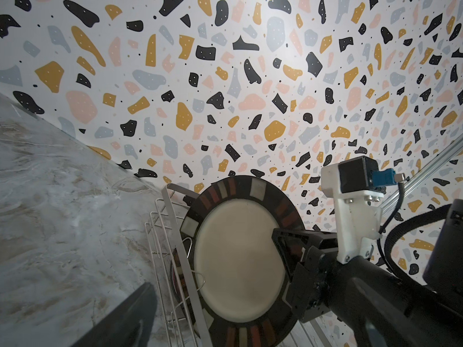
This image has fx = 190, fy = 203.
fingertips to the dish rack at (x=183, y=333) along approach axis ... 11.7 cm.
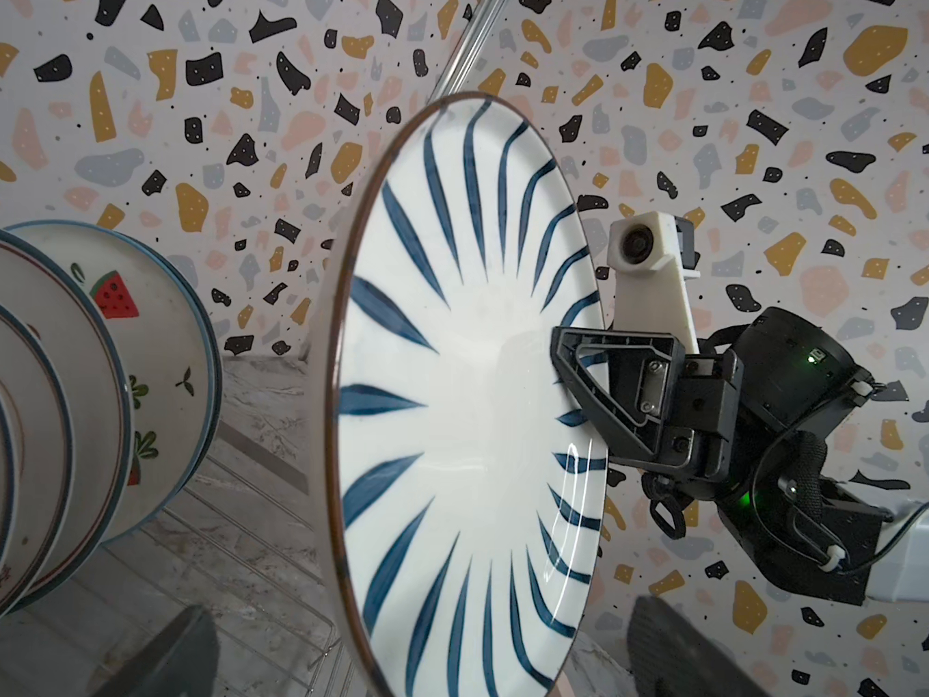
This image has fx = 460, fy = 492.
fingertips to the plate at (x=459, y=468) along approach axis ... 6.7 cm.
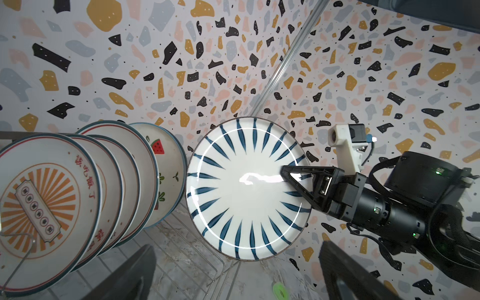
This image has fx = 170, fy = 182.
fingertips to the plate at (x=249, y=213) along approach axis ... 13.6 cm.
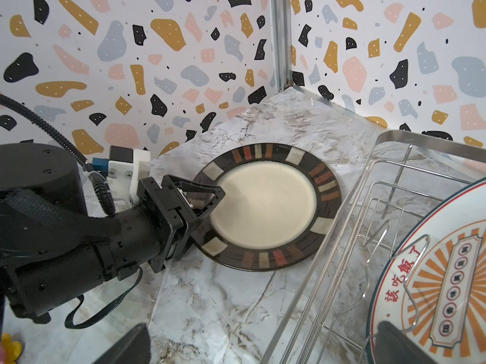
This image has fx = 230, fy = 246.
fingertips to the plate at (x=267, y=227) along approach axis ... 20.9 cm.
